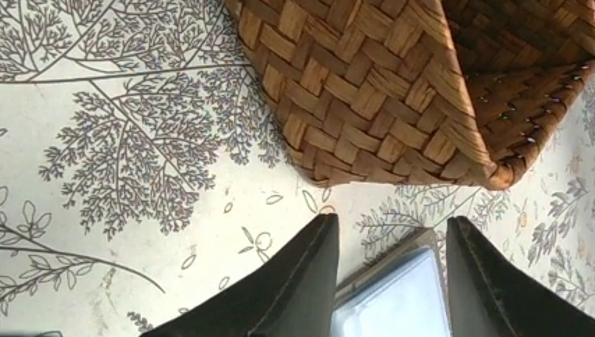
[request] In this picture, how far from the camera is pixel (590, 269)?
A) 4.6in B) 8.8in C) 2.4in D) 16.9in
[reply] D
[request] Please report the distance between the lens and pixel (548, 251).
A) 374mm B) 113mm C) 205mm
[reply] A
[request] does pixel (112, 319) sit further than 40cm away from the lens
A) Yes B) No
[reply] B
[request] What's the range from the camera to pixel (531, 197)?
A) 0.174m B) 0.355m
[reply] B
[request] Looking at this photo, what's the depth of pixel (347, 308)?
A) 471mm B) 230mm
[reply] B
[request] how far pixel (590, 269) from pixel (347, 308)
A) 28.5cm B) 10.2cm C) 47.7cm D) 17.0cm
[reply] A
